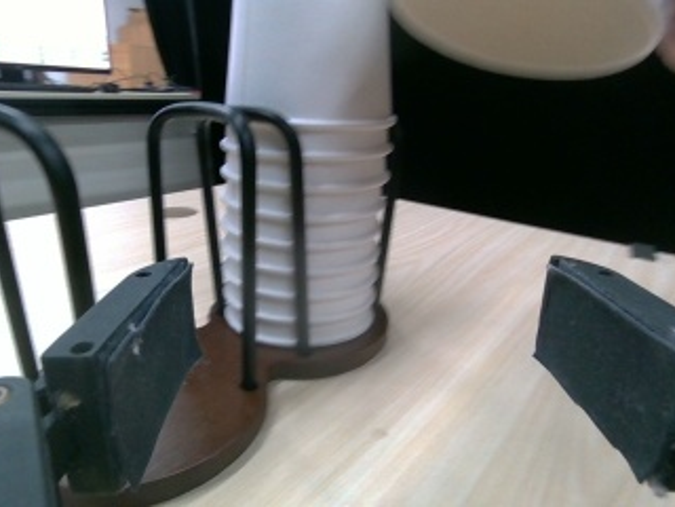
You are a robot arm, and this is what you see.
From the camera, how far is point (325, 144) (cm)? 20 cm.
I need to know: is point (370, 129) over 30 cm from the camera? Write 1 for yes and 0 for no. 0
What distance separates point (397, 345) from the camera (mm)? 266 mm from the camera.
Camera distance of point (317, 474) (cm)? The camera is 18 cm from point (317, 474).
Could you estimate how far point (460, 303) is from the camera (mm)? Depth: 322 mm.
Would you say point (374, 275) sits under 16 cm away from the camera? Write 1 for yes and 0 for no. 0
